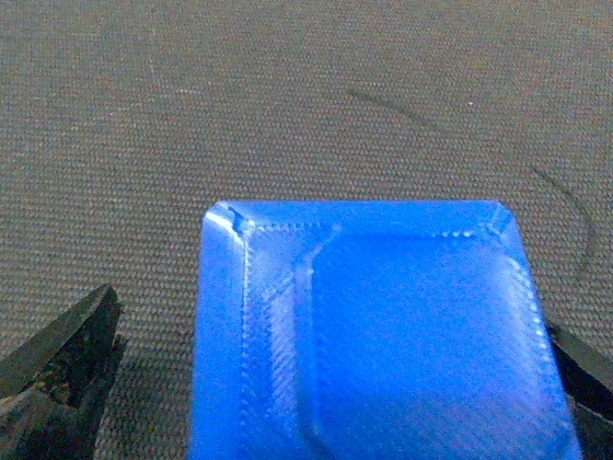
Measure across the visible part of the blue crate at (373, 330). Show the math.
Real span: about 5.2 cm
Edge pixels: (196, 330), (545, 330)
Span in the image = 545 - 196 = 349 px
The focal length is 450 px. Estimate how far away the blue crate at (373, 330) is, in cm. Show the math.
Distance from the camera = focal length * real span / span in the image = 450 * 5.2 / 349 = 6.7 cm
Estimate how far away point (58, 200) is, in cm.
13.7
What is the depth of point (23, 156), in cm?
14.6
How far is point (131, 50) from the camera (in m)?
0.171
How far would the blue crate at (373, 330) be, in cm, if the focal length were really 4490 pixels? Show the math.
Distance from the camera = focal length * real span / span in the image = 4490 * 5.2 / 349 = 66.9 cm
